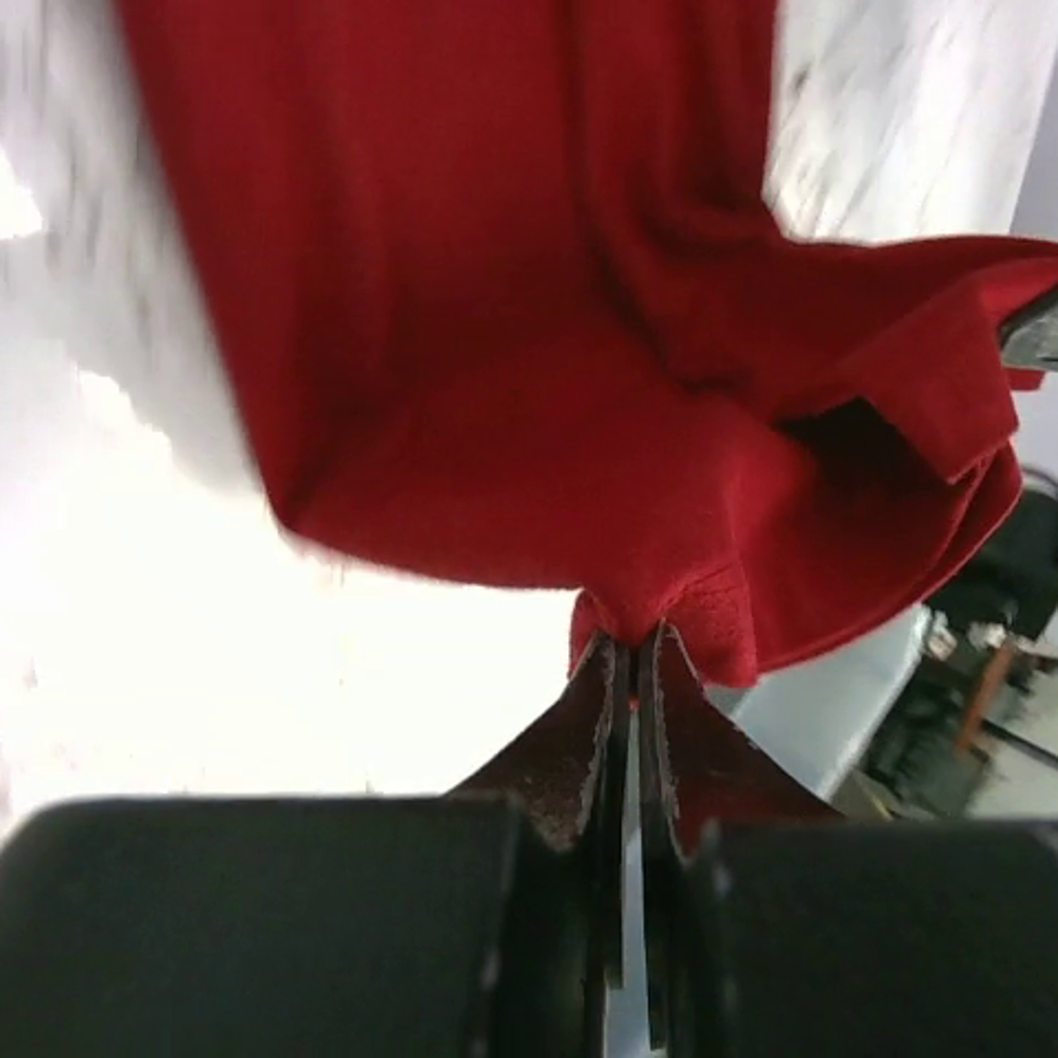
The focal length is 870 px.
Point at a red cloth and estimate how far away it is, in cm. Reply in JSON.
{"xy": [534, 351], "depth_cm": 23.2}
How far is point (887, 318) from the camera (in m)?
0.22
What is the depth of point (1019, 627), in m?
0.53
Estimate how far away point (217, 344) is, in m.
0.18
